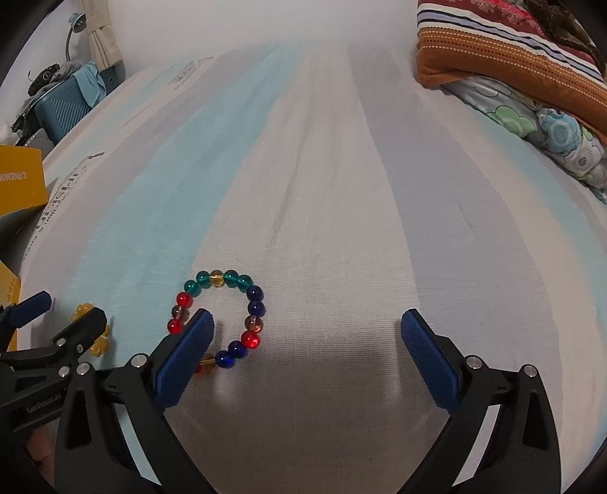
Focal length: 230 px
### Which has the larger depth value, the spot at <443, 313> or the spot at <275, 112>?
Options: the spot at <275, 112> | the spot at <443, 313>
the spot at <275, 112>

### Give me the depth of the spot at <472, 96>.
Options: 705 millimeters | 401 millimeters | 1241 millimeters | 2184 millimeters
401 millimeters

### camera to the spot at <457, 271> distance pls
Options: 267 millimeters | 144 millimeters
144 millimeters

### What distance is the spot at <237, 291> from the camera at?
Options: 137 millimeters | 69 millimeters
137 millimeters

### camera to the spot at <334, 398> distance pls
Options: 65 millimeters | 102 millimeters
102 millimeters

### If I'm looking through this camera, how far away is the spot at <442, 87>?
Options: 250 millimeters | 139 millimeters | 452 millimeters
452 millimeters

